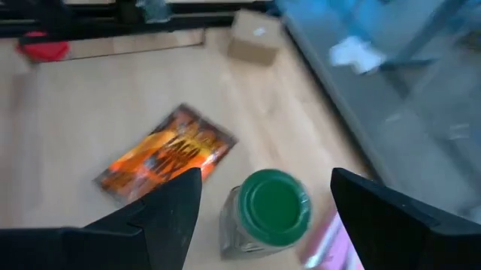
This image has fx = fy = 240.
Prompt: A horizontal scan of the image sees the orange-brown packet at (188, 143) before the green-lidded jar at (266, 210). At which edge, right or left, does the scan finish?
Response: Right.

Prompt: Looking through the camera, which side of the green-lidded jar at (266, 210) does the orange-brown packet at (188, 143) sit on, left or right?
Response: Left.

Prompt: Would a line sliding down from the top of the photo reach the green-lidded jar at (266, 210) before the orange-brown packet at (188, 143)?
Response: No.

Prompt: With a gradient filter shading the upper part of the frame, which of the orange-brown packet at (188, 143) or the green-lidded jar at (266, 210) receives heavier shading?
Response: The orange-brown packet.

